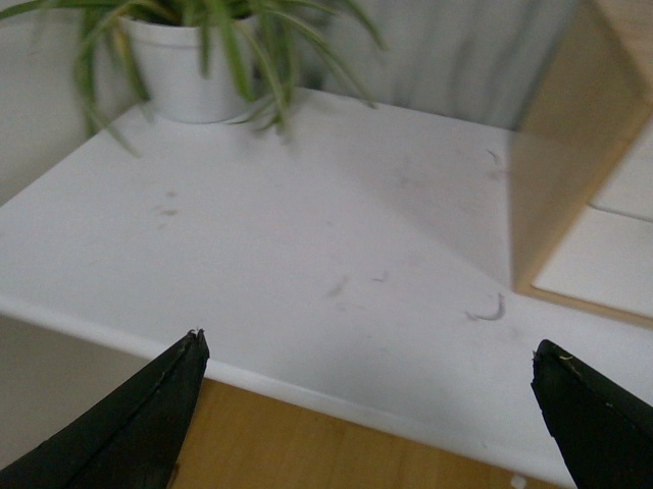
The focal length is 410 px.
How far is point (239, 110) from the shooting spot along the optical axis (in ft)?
1.810

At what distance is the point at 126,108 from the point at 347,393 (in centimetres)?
49.1

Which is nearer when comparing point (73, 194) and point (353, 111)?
point (73, 194)

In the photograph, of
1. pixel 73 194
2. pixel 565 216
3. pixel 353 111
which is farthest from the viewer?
pixel 353 111

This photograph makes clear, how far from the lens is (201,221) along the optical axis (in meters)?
0.421

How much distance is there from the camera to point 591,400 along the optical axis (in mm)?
79

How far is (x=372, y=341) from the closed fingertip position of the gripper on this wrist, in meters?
0.236

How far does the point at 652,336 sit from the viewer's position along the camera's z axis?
1.133 feet

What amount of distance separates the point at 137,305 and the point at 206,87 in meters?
0.305

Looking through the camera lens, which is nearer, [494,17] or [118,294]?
[118,294]

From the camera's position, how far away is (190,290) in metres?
0.352

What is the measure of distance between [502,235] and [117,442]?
1.446 feet

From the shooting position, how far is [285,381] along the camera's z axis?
0.974 feet

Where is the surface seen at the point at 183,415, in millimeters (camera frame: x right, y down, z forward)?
(-32, 36, 89)

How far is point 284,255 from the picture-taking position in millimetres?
396

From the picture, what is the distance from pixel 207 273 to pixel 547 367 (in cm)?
31.9

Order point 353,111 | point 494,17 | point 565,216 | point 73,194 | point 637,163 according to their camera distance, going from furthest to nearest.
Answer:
point 353,111
point 494,17
point 73,194
point 565,216
point 637,163

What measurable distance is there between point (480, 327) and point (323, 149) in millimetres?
305

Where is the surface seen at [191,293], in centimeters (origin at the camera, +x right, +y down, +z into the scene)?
(-11.6, 3.7, 35.0)

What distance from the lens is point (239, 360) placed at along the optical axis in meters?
0.306

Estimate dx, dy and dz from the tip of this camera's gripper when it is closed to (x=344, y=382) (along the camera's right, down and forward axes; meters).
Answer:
(0.004, 0.076, 0.199)

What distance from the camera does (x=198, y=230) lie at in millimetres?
411

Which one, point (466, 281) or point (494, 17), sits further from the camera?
point (494, 17)

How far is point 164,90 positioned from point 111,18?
0.319 ft

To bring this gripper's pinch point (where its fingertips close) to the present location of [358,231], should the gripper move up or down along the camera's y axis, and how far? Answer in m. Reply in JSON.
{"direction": "up", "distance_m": 0.041}

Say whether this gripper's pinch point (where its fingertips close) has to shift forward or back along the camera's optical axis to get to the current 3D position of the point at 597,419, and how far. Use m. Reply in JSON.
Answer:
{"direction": "back", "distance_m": 0.024}

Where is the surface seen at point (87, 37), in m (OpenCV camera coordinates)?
(-0.262, -0.234, 0.442)
